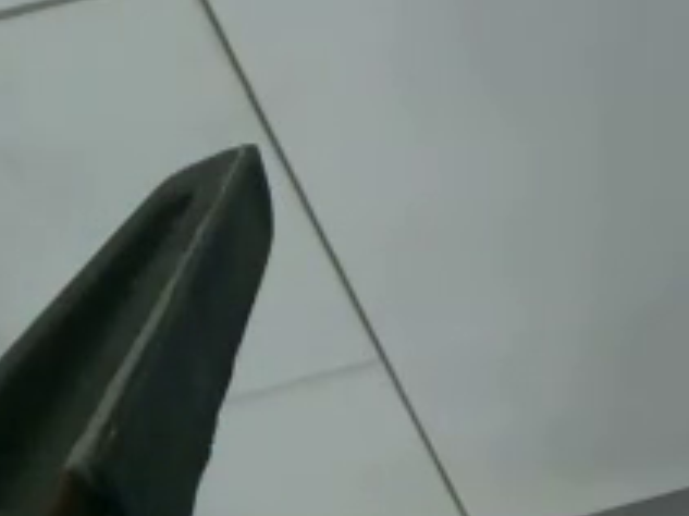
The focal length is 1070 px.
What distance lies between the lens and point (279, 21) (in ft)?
1.12

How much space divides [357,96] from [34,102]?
0.10 m

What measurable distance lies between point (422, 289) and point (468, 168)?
0.07 m

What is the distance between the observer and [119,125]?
0.37 m

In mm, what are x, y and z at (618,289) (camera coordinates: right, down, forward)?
(119, 14, 461)

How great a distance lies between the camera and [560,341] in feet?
1.59

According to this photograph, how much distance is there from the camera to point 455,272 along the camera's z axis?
17.34 inches

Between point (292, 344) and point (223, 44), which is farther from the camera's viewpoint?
point (292, 344)

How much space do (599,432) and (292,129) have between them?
0.27 meters

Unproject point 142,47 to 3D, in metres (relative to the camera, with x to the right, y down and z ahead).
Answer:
(-0.059, -0.064, 0.345)

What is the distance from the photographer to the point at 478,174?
39.8 centimetres

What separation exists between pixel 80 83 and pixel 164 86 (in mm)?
24

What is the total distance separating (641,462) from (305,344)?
0.752 ft

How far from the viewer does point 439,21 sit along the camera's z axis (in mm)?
343

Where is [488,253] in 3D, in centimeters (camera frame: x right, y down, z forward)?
(5.8, -0.2, 43.3)

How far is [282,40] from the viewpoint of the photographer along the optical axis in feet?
1.14

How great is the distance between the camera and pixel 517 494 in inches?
23.64

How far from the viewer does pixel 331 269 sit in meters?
0.43

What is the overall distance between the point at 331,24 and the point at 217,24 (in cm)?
3.4

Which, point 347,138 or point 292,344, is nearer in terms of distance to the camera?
point 347,138
